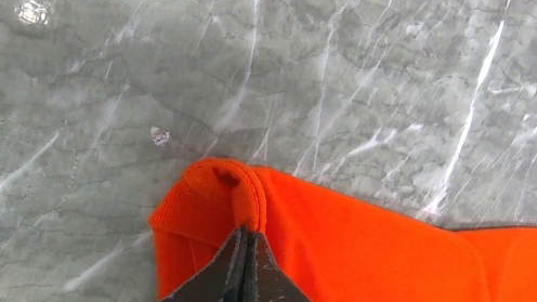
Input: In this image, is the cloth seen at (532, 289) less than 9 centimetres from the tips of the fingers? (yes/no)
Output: No
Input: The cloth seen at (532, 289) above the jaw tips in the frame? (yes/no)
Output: No
